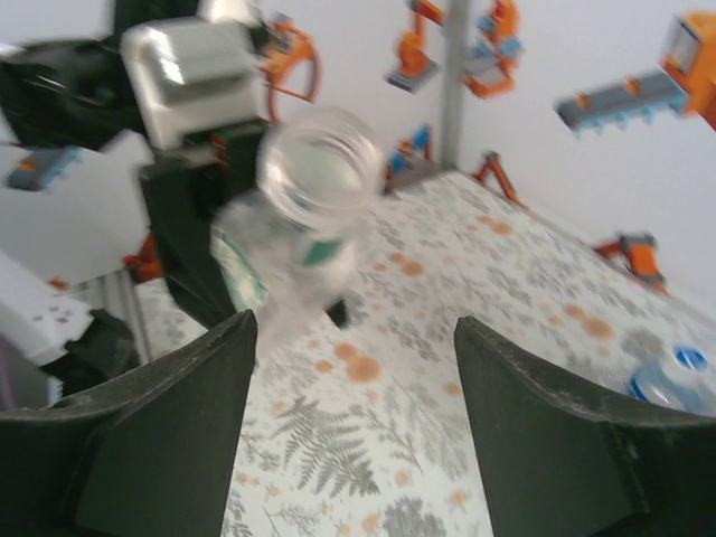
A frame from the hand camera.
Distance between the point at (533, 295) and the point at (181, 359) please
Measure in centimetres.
66.4 centimeters
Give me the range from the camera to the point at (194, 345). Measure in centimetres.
11.1 centimeters
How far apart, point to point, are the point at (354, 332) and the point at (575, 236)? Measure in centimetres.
46.7 centimeters
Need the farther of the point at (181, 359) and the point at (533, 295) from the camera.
the point at (533, 295)
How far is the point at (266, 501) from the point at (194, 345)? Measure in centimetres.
44.1 centimeters
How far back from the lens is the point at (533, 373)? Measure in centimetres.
9.3 centimeters
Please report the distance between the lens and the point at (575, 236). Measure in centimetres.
81.6 centimeters
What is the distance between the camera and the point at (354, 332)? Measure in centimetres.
65.5 centimeters
